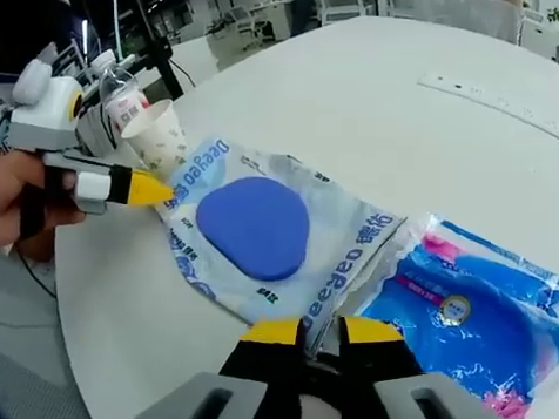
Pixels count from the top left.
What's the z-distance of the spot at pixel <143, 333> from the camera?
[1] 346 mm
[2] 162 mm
[2] 162 mm
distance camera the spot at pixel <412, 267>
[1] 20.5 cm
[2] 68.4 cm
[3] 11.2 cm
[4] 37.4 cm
[3] 11.2 cm
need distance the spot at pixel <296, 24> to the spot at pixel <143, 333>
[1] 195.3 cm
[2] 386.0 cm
[2] 386.0 cm
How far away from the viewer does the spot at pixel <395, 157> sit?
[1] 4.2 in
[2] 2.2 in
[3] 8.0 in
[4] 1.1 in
[3] 8.0 in
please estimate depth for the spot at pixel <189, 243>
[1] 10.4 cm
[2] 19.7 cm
[2] 19.7 cm
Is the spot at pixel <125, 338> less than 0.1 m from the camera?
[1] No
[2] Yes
[1] No
